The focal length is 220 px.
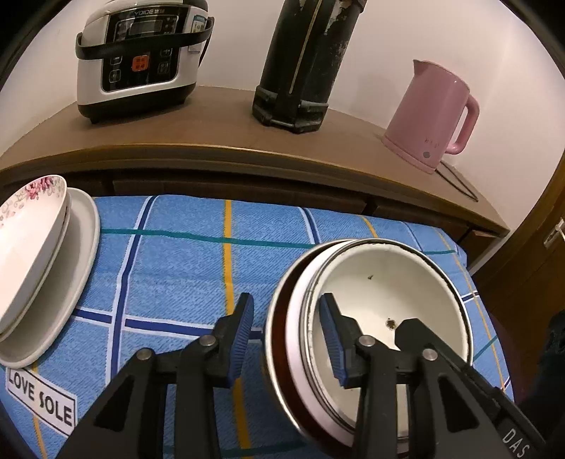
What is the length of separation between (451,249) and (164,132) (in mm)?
423

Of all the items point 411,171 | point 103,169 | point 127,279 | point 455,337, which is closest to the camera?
point 455,337

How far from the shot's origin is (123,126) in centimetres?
18.9

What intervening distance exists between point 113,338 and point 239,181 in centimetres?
19.3

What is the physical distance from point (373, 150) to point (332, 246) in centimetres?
29.7

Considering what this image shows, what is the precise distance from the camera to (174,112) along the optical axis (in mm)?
242

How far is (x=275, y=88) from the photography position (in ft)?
0.754

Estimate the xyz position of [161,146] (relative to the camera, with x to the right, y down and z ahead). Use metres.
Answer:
(-0.120, -0.095, 0.173)

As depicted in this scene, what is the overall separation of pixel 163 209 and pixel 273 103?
19.1 cm

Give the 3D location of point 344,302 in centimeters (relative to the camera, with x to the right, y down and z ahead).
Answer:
(3.9, 3.8, 13.2)

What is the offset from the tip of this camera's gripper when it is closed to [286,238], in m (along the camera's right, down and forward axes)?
(0.002, -0.039, 0.062)

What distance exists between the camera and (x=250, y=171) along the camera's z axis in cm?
21.4

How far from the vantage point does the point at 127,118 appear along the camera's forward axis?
0.207 metres

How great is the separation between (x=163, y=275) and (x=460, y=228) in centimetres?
54.2

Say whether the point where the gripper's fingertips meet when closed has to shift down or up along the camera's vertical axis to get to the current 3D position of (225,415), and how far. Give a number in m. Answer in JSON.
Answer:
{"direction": "down", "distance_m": 0.062}

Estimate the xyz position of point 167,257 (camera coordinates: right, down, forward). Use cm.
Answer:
(-8.8, 1.1, 14.7)

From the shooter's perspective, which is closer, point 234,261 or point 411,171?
point 234,261

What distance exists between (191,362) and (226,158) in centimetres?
18.7

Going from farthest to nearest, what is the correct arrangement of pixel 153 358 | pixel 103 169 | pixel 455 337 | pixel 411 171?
pixel 411 171, pixel 103 169, pixel 455 337, pixel 153 358

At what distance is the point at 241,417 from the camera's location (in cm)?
9.2

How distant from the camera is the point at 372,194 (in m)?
0.262

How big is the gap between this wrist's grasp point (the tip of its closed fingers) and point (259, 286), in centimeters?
2.9

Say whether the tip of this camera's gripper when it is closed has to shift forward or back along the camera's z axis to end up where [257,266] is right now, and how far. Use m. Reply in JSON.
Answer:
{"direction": "forward", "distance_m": 0.034}

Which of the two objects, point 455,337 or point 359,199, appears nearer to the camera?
point 455,337

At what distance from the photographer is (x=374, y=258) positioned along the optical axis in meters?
0.122

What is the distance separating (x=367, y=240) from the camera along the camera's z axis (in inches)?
4.61

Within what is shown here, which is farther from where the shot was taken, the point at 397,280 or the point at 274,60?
the point at 274,60
